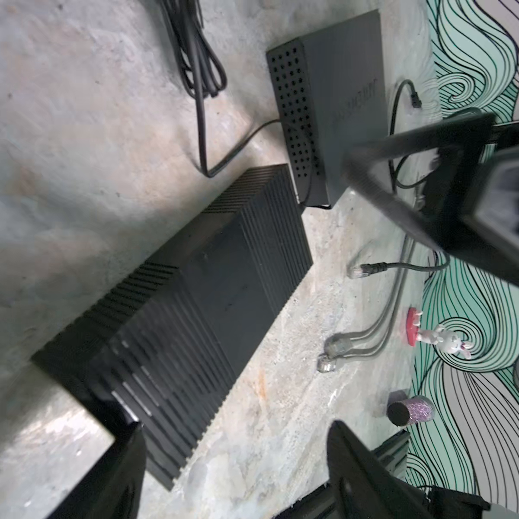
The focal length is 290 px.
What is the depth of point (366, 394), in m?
0.406
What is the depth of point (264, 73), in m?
0.181
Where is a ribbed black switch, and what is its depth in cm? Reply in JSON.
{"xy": [209, 292], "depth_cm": 12.1}
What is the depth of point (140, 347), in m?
0.098
